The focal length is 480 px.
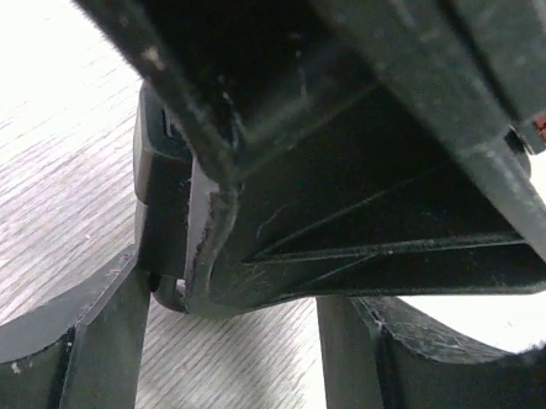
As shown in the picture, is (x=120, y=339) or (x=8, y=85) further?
(x=8, y=85)

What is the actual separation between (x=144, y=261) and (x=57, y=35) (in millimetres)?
136

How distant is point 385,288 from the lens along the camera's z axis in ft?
0.32

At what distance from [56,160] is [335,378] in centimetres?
12.8

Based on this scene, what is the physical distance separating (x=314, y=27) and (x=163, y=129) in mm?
55

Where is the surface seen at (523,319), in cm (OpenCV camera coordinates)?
(9.7, 4.5, 19.5)

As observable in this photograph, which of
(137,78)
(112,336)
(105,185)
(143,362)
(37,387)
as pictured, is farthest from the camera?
(137,78)

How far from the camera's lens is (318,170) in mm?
70

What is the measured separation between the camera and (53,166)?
17.5 centimetres

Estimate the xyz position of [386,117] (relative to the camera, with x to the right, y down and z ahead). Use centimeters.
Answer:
(1.4, -1.1, 6.2)

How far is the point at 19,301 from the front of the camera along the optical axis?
0.494 feet

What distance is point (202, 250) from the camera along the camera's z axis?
8.0 cm

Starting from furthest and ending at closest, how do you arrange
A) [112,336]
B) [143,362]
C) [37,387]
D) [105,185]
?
[105,185] → [143,362] → [112,336] → [37,387]

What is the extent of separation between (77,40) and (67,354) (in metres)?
0.17

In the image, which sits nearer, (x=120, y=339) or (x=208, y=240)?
(x=208, y=240)

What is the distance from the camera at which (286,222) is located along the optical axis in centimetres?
8.2

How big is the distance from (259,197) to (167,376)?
10.1 cm

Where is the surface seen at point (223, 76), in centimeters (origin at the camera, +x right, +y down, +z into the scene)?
(-0.5, -1.2, 4.5)

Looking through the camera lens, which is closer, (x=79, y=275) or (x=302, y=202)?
(x=302, y=202)

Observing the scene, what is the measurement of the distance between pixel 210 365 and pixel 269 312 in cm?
2.8

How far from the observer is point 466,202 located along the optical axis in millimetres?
71

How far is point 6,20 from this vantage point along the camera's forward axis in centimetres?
20.0

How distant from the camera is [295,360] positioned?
0.17 m
